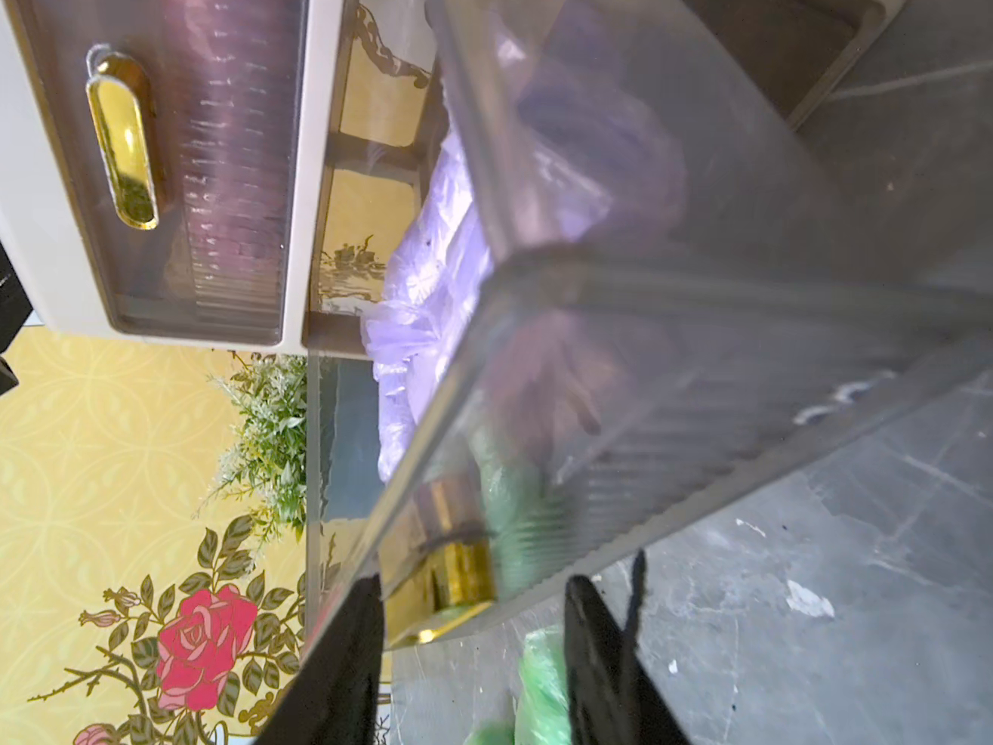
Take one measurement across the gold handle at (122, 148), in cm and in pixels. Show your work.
Actual size ≈ 5.7 cm
Endpoints: (115, 52), (128, 225)
Size in the image = √((128 - 115)² + (225 - 52)²) = 173 px
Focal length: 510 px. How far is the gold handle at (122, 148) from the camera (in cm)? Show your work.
Depth = focal length × actual size / size in the image = 510 × 5.7 / 173 = 16.8 cm
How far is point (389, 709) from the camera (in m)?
0.599
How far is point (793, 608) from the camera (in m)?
0.159
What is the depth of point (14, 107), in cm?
15.4
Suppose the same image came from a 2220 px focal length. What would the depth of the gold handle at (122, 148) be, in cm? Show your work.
Depth = focal length × actual size / size in the image = 2220 × 5.7 / 173 = 73.1 cm
